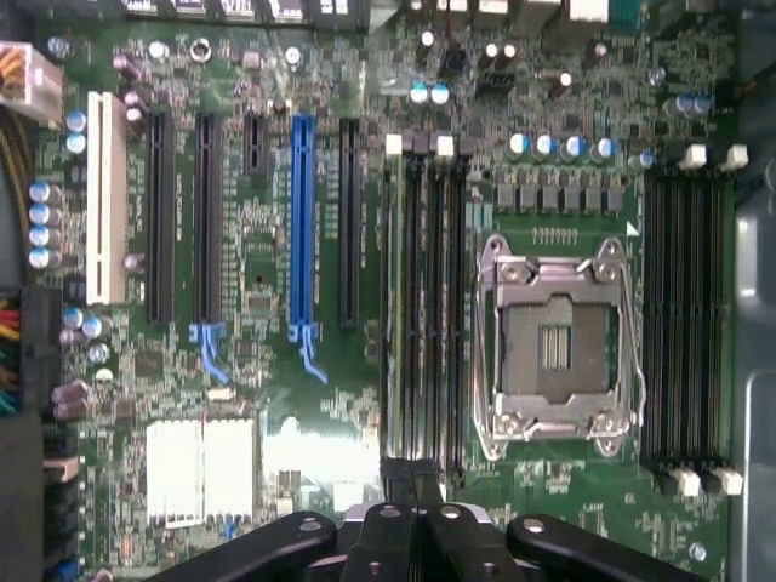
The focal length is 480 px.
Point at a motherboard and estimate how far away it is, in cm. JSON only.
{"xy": [434, 235], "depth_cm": 21.8}
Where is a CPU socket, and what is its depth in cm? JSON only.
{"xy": [555, 369], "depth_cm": 22.1}
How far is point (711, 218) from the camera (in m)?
0.23
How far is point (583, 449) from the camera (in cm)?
22.5
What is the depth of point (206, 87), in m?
0.21
